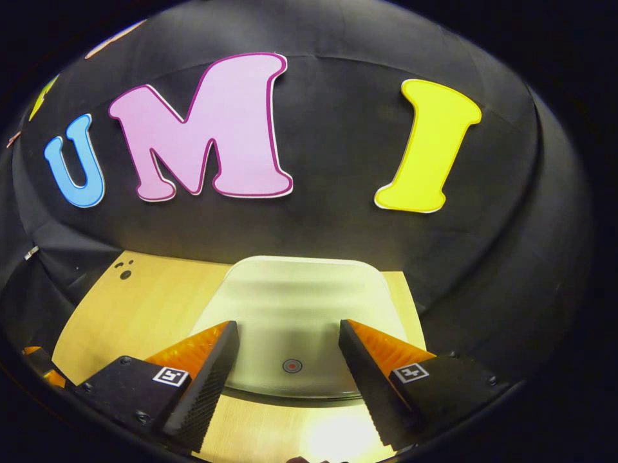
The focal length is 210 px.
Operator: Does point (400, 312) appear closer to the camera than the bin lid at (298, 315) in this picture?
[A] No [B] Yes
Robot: A
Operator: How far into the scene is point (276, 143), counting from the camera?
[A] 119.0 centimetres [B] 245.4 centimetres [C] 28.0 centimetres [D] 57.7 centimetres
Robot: C
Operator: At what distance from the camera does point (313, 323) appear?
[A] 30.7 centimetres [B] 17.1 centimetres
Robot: B
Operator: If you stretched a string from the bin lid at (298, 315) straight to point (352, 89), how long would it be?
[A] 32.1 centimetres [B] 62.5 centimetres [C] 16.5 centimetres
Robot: A
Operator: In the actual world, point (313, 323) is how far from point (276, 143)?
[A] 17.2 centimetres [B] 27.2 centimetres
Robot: B
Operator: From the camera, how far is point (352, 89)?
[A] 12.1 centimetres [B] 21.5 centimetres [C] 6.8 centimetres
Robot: B
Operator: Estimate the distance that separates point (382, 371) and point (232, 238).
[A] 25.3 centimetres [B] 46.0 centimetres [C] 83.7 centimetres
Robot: B
